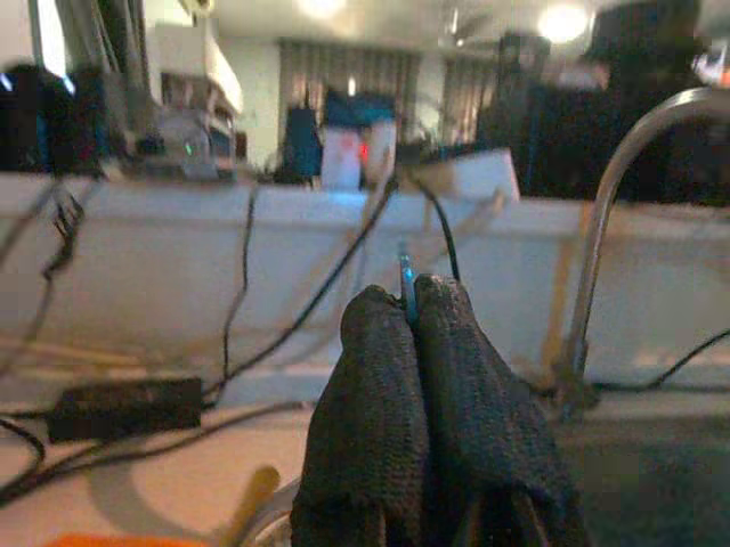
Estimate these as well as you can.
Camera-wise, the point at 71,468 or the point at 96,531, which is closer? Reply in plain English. The point at 96,531 is closest.
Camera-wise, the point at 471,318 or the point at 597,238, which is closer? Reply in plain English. The point at 471,318 is closest.
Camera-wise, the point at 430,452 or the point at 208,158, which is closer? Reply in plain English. The point at 430,452 is closest.
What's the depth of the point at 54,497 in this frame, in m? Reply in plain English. Roughly 0.355 meters.
